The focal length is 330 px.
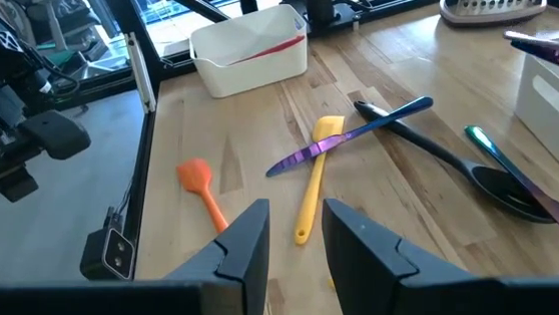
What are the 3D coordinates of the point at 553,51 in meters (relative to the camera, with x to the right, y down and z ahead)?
(0.286, -0.110, 0.342)

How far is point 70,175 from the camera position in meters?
1.83

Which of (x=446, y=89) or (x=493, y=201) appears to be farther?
(x=446, y=89)

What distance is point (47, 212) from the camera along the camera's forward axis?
1647 millimetres

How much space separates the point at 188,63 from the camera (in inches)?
25.58

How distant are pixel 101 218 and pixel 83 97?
1.07 meters

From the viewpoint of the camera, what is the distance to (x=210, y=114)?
537mm

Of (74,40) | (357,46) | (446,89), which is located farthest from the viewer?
(74,40)

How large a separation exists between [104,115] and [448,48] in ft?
7.61

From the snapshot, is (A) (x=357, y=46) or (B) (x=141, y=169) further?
(A) (x=357, y=46)

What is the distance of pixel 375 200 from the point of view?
357 millimetres

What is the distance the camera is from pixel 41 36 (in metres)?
2.15

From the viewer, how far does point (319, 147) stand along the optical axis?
0.41 m

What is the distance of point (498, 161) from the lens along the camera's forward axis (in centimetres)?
35.0

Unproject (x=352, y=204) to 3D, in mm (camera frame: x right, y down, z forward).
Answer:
(79, 51, 358)

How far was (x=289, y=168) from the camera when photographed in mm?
414

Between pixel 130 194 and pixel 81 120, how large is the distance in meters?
2.26

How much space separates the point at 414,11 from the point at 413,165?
1.420 feet

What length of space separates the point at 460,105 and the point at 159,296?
19.13 inches

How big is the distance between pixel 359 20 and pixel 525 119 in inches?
14.96

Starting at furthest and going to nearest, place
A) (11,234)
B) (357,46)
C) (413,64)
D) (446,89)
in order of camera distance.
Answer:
(11,234)
(357,46)
(413,64)
(446,89)

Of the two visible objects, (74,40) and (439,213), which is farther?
(74,40)

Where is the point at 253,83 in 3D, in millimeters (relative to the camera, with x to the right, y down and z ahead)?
(-44, -127, 553)
